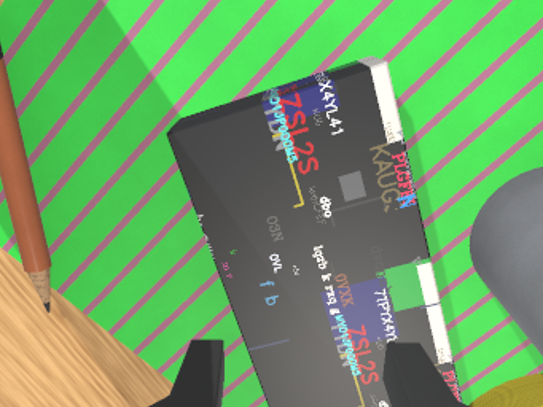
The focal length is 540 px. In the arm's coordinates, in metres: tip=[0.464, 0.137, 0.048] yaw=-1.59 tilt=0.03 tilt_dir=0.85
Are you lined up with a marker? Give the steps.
Marker: pixel (10, 155)
Spot straight below the gripper: (290, 202)
Error right in the image ≈ -0.127 m
Error up in the image ≈ 0.013 m
Image right, in the arm's axes = (cos(yaw), sin(yaw)) = (cos(-1.59), sin(-1.59)) = (-0.019, -1.000)
Image up, in the arm's axes = (-sin(yaw), cos(yaw)) = (1.000, -0.019)
Move = error right * image right + error up * image up = -0.127 * (-0.019, -1.000) + 0.013 * (1.000, -0.019) = (0.015, 0.127) m
Goal = tip + move = (0.464, 0.137) + (0.015, 0.127) = (0.479, 0.264) m
Length of the move = sqrt(0.015^2 + 0.127^2) = 0.128 m
Lined up (within 0.02 m)? 0.128 >= 0.02, so no
